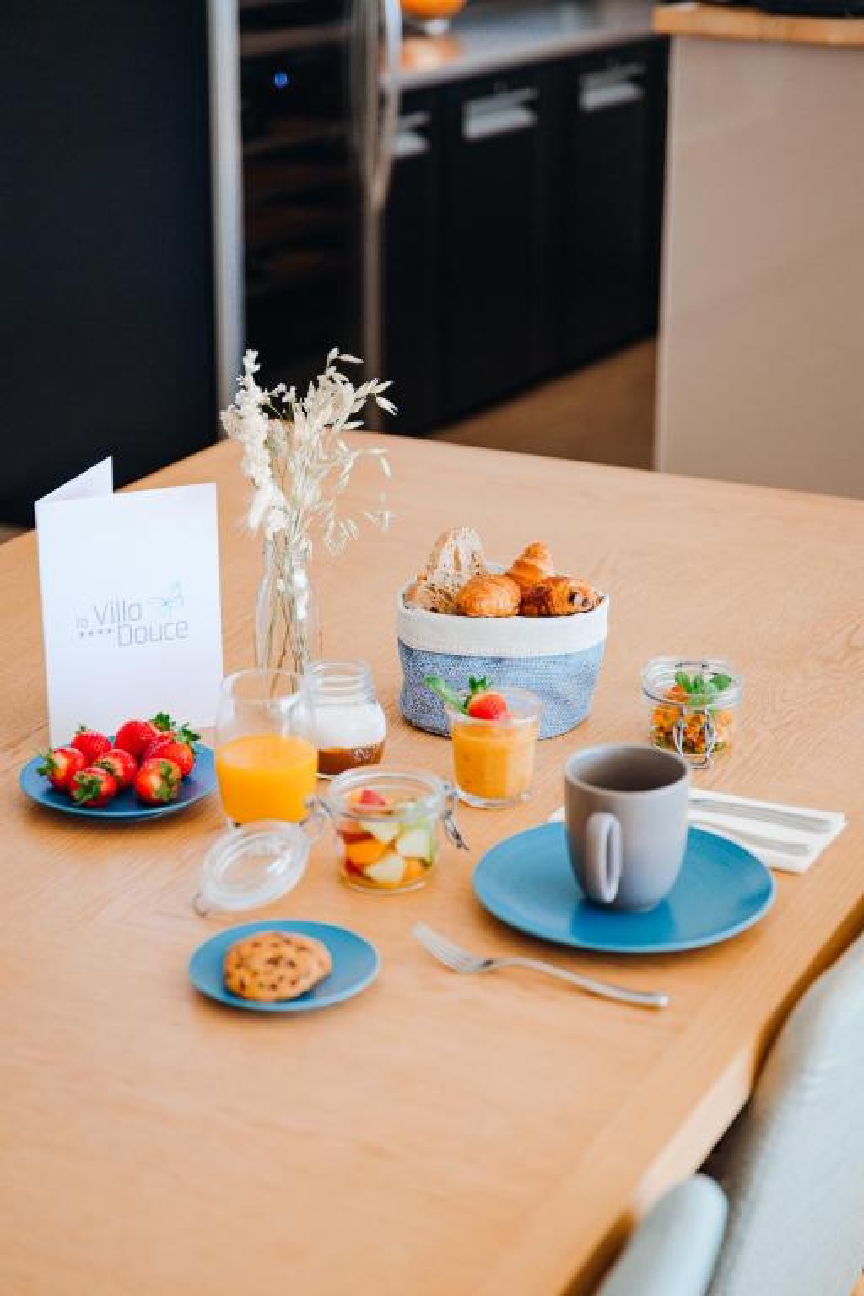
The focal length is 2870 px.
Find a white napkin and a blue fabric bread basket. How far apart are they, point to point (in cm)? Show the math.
White napkin: pixel (761, 829), depth ≈ 212.7 cm
Blue fabric bread basket: pixel (502, 660), depth ≈ 226.0 cm
Gap in the image plane ≈ 22.7 cm
Depth gap = 226.0 − 212.7 = 13.3 cm
Distance = √(gap in the image plane² + depth gap²) = √(22.7² + 13.3²) = 26.3 cm
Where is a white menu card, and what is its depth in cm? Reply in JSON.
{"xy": [130, 601], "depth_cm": 226.7}
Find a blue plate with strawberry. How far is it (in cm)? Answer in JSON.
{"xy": [124, 772], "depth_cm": 216.2}
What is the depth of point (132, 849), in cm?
210.7
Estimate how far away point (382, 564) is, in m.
2.699
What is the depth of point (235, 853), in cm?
203.5
